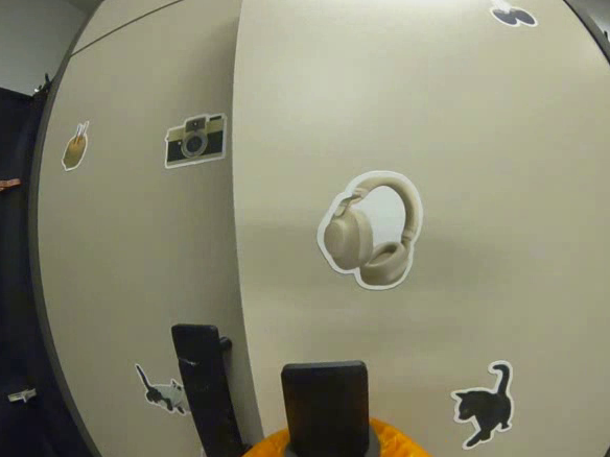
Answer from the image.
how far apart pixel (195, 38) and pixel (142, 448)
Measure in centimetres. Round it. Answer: Roughly 42 cm.
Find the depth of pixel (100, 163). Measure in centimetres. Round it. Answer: Roughly 25 cm.
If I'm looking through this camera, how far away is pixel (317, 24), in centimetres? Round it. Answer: Roughly 15 cm.
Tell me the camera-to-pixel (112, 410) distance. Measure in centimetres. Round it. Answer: Roughly 23 cm.
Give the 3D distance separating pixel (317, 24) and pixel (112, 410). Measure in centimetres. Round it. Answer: Roughly 38 cm.
